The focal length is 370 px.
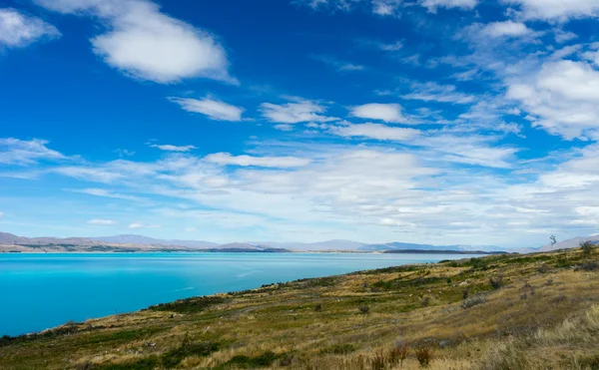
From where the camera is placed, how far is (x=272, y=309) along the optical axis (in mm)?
38656

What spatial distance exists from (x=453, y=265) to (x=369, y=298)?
28.7 m

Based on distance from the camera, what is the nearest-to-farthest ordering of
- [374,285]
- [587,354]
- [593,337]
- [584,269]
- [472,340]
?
[587,354] → [593,337] → [472,340] → [584,269] → [374,285]

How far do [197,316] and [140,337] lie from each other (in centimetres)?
1210

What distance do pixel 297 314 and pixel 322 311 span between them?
2.53 m

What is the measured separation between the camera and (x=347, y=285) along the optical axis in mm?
57750

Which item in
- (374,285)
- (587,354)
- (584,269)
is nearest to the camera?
(587,354)

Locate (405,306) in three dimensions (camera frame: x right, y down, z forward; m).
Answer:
(9.29, 10.64, 32.44)

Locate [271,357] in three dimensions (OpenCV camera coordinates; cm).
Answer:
(-136, 825, 1773)

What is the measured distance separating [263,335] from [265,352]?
5.97 metres

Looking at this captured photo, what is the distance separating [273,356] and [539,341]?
38.4 ft

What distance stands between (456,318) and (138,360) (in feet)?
56.2

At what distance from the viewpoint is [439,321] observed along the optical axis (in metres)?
19.9

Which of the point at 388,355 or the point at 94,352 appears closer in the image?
the point at 388,355

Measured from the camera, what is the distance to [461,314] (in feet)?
65.0

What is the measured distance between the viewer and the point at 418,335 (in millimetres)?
16984

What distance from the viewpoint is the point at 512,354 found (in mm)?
8039

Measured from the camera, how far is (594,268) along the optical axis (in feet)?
92.1

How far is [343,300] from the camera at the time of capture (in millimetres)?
40719

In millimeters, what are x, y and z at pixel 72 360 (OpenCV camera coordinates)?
(-13476, 10425, 22031)

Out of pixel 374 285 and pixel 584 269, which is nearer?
pixel 584 269

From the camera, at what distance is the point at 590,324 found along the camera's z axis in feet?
34.0

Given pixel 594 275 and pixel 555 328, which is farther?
pixel 594 275
